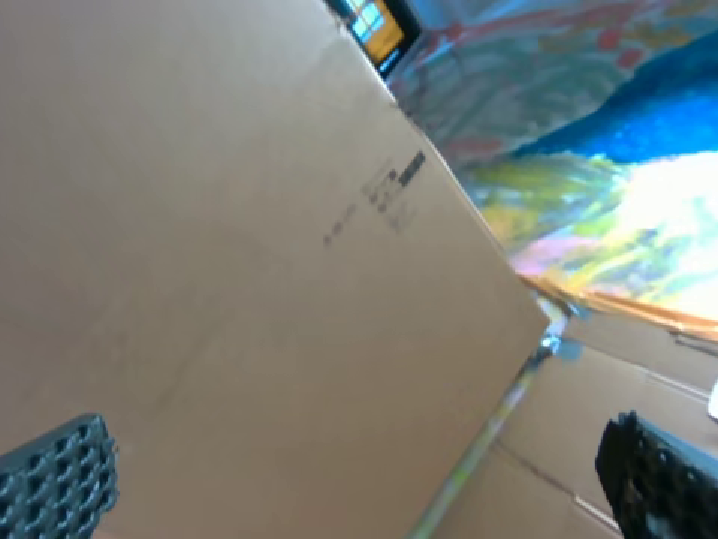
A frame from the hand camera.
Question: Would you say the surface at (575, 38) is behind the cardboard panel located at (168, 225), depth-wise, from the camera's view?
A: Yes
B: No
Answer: A

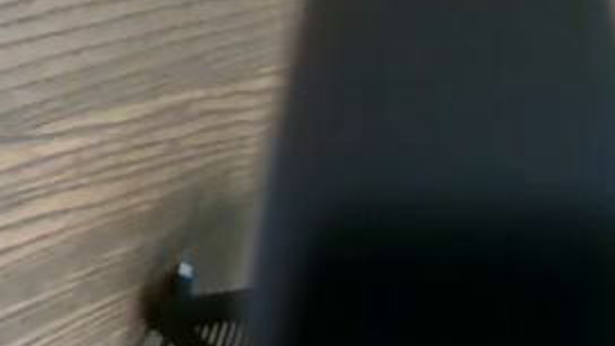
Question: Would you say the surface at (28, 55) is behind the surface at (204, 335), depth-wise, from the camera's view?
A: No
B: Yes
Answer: A

